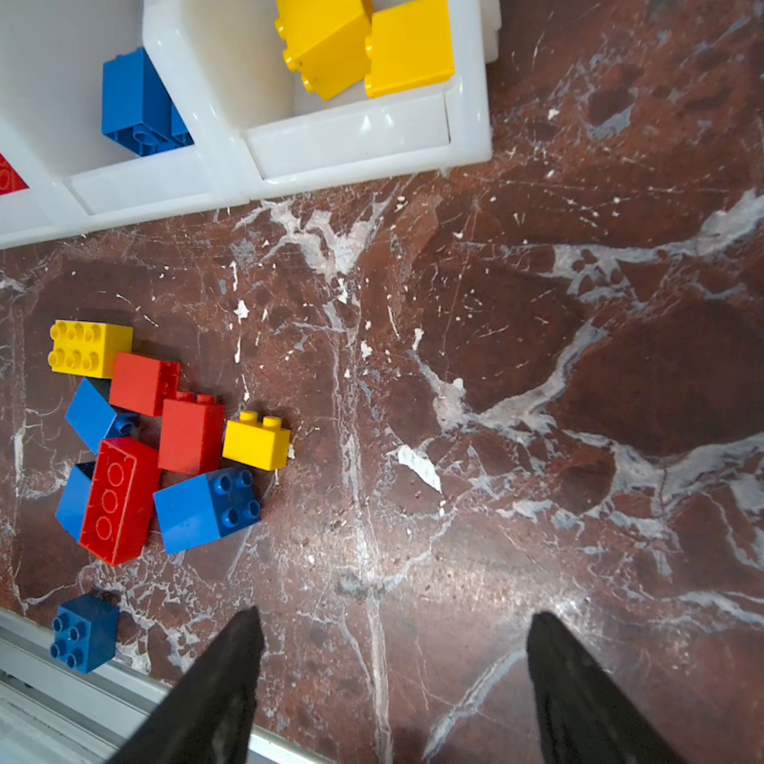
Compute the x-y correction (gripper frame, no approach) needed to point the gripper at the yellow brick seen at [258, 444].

To center the yellow brick seen at [258, 444] on the tool axis, the gripper moves 7 centimeters to the left and 4 centimeters down.

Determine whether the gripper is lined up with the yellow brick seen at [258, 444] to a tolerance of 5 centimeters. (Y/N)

N.

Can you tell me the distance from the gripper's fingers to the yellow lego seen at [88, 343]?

Something like 27 centimeters.

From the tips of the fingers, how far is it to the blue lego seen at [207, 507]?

The blue lego seen at [207, 507] is 15 centimeters away.

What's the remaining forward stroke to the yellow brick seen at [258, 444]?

Roughly 13 centimeters.

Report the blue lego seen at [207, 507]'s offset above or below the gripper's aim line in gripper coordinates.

The up/down move of the end effector in its own frame that lines it up with the blue lego seen at [207, 507] is 6 centimeters down.

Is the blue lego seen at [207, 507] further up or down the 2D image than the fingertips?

The blue lego seen at [207, 507] is further up in the 2D image.

